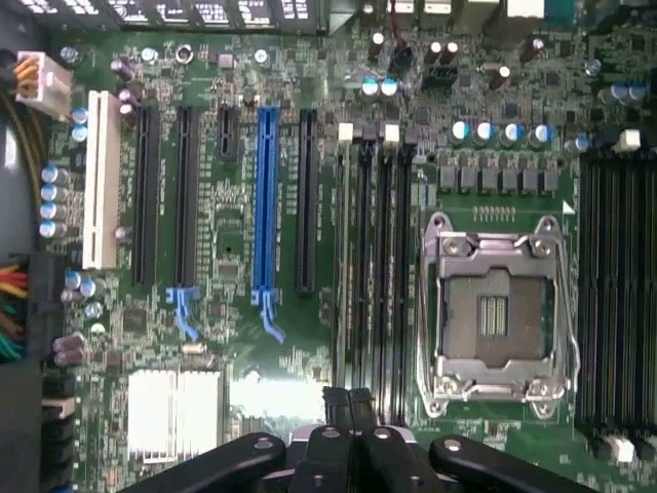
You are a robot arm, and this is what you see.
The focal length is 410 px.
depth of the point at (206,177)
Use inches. 8.2in.
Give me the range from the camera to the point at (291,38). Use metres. 0.208m.
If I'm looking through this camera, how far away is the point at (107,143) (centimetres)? 19.6cm.
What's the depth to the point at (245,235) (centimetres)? 20.7cm.
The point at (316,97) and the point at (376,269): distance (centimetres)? 9.4cm.
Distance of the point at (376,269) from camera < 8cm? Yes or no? No.
